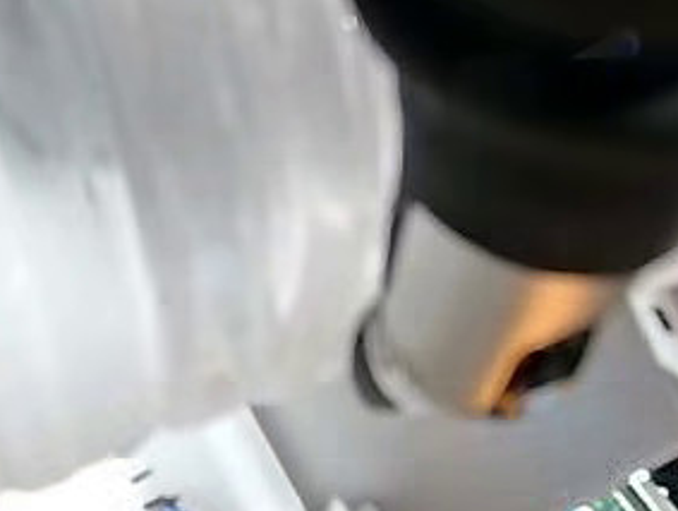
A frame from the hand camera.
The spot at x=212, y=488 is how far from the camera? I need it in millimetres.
581
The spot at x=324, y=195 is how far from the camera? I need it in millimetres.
111
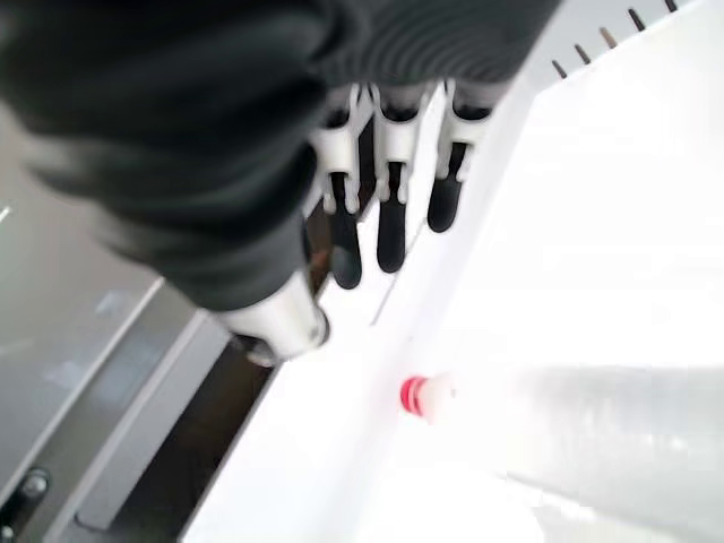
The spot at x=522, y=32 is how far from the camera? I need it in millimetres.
86
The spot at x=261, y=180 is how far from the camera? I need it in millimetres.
55
